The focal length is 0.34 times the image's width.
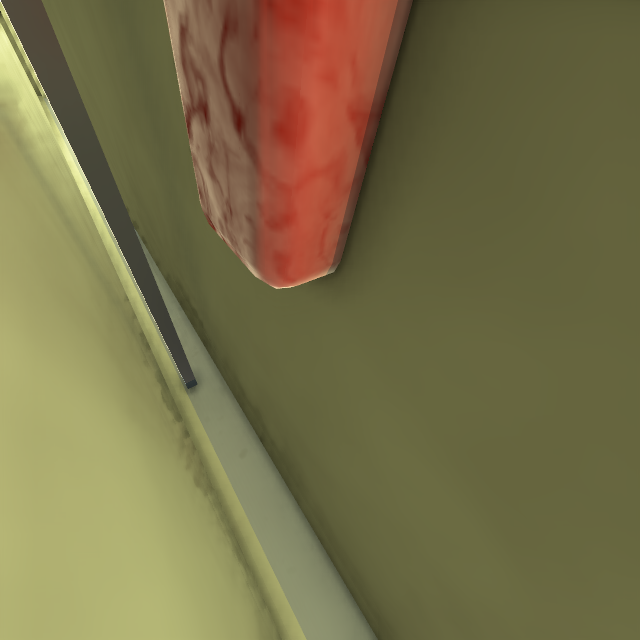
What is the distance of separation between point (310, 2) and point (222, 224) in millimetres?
142

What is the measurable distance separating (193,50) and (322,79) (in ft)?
0.289

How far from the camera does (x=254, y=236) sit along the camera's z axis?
170 mm

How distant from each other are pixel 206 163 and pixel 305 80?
0.354ft

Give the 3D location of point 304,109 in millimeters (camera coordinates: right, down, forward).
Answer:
(-7, -99, 116)

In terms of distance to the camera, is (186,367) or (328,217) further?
(186,367)

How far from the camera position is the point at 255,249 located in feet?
0.582

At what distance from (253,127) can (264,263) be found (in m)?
0.079

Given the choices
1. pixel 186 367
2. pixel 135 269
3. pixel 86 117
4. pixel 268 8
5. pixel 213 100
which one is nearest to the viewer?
pixel 268 8

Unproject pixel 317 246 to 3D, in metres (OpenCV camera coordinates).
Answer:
(-0.002, -0.054, 0.181)

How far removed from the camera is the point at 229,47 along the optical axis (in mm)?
113

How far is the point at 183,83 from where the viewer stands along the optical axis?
162mm

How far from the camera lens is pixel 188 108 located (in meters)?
0.171

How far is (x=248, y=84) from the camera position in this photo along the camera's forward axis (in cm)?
11.4

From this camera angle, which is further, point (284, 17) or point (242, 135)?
point (242, 135)

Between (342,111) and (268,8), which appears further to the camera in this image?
(342,111)

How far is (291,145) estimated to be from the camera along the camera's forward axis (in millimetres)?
125

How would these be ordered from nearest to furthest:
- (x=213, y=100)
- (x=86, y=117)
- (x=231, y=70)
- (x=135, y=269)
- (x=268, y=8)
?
(x=268, y=8)
(x=231, y=70)
(x=213, y=100)
(x=86, y=117)
(x=135, y=269)

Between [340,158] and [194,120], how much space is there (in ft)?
0.367

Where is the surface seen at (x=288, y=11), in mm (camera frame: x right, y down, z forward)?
(-12, -118, 94)

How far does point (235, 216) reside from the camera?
178 mm

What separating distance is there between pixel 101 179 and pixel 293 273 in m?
0.515

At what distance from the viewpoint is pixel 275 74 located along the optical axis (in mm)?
107
